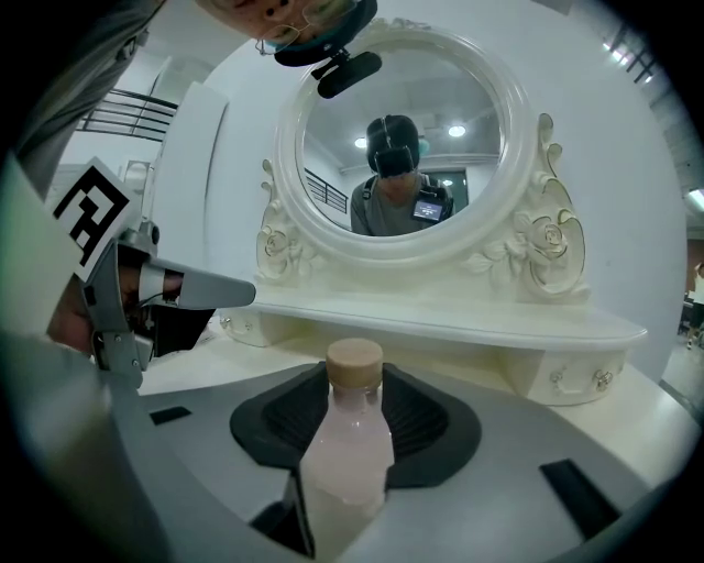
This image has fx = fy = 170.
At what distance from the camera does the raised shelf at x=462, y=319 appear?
15.3 cm
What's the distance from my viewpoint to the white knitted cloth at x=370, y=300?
can't see any white knitted cloth
